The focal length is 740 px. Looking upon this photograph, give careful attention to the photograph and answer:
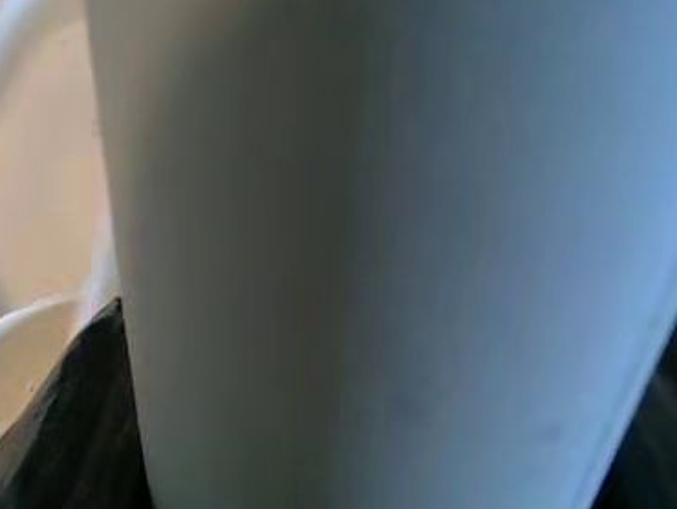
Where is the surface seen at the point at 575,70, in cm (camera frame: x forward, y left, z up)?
(4.6, -1.4, 1.1)

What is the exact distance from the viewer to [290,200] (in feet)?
0.159

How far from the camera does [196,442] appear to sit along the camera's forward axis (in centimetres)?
5.3

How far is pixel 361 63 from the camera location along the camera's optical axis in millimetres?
44

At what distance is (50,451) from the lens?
58 millimetres

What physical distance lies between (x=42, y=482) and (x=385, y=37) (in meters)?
0.043

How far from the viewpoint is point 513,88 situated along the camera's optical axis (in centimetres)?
4.5

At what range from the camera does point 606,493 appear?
0.059 metres

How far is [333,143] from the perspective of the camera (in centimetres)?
4.6

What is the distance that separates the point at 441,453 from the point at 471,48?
0.027m

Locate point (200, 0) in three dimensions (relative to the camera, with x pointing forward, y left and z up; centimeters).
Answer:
(4.4, 0.8, 1.5)

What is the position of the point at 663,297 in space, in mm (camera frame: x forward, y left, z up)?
(54, -23, -3)

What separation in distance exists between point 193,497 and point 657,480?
3.5 cm

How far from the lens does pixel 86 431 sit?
6.0 centimetres

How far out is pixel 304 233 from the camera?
0.162 feet

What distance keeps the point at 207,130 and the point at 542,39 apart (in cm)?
2.1

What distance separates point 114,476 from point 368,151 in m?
0.034
